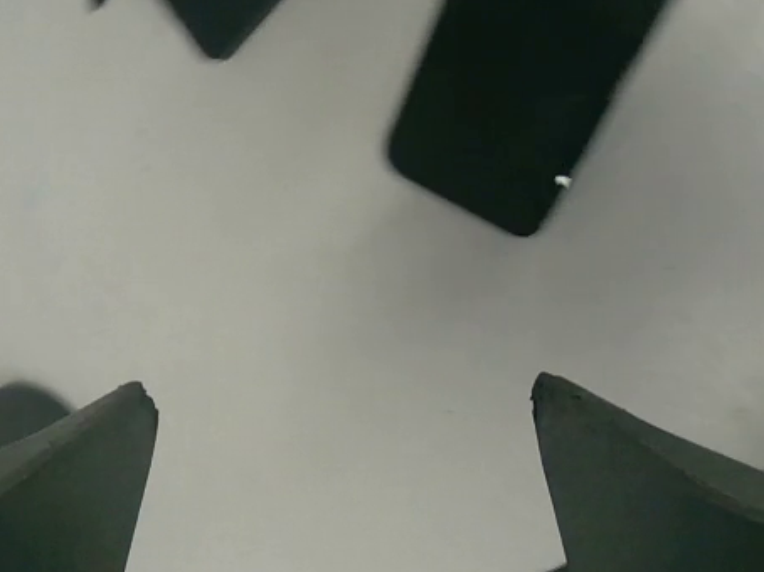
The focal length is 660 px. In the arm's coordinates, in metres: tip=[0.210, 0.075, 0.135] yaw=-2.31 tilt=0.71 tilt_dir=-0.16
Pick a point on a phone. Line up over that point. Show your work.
Phone: pixel (541, 54)
Spot straight below the gripper: (481, 272)
Offset right in the image ≈ 0.018 m
Offset up in the image ≈ 0.078 m
Image right, in the arm's axes = (cos(yaw), sin(yaw)) = (cos(-2.31), sin(-2.31)) = (-0.674, -0.739)
Image up, in the arm's axes = (-sin(yaw), cos(yaw)) = (0.739, -0.674)
Move = offset right × image right + offset up × image up = 0.018 × (-0.674, -0.739) + 0.078 × (0.739, -0.674) = (0.046, -0.066) m
New position = tip + move = (0.210, 0.075) + (0.046, -0.066) = (0.256, 0.009) m
Length of the move = √(0.046² + (-0.066)²) = 0.080 m
Lined up to begin with (within 0.02 m)? 0.080 ≥ 0.02, so no
